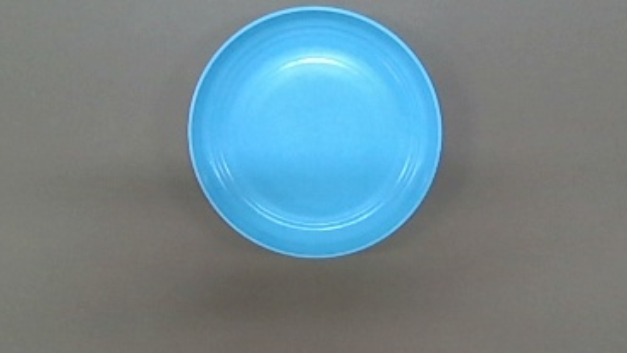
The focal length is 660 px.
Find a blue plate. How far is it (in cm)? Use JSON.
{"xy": [316, 127], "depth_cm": 53.4}
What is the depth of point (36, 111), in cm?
52.8
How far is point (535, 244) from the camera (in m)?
0.57
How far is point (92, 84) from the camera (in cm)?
52.4
